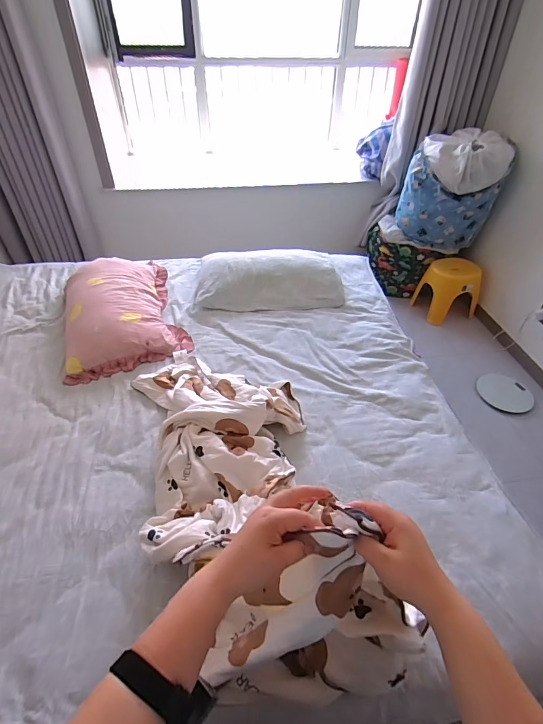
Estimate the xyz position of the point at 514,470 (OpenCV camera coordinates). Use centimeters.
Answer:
(121.4, 53.9, 190.5)

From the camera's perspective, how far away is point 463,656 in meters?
0.342

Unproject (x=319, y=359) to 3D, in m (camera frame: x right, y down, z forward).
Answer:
(0.185, -0.011, 1.461)

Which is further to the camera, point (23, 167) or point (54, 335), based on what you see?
point (23, 167)

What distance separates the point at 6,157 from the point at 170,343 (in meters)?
1.735

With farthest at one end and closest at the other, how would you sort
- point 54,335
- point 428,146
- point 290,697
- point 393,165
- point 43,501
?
1. point 393,165
2. point 428,146
3. point 54,335
4. point 43,501
5. point 290,697

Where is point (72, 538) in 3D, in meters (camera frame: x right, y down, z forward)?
(-0.486, 0.432, 0.935)

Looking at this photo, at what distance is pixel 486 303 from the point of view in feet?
8.364

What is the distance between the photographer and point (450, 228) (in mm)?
2417

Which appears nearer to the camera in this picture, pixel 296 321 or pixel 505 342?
pixel 296 321

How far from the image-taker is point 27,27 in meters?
1.897

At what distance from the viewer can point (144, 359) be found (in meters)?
1.427

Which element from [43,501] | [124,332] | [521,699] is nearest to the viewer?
[521,699]

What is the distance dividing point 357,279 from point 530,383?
1233mm

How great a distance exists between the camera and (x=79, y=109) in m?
2.207

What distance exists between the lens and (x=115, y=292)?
1.540m

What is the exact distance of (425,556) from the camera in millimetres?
392

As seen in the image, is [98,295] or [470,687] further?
[98,295]

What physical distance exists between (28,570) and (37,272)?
149.1cm

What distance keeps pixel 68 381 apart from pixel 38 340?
0.324 m

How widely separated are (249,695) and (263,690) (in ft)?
0.096

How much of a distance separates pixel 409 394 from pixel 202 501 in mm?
784

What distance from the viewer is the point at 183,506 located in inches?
36.09
